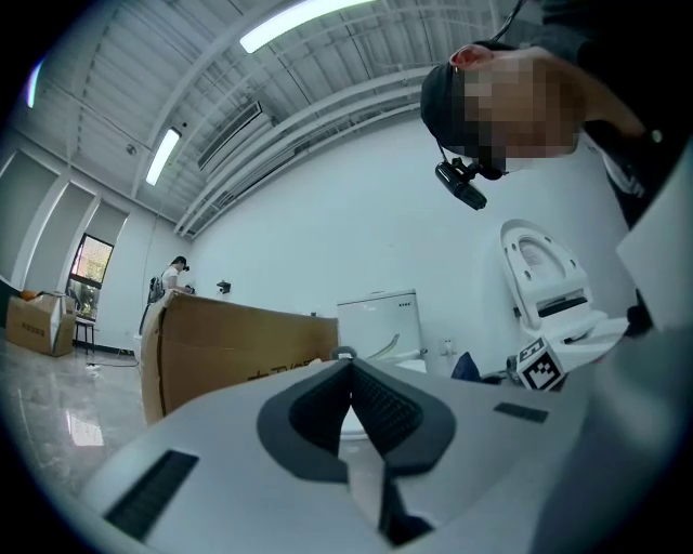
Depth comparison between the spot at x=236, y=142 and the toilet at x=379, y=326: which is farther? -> the spot at x=236, y=142
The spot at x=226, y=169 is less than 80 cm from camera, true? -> no
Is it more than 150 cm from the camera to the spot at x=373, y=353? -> no
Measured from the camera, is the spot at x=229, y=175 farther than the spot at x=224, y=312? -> yes
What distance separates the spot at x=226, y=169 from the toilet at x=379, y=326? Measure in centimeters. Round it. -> approx. 244 cm
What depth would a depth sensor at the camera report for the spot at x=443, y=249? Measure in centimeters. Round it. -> approx. 82 cm
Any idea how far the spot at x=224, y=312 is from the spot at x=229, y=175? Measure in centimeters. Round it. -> approx. 238 cm
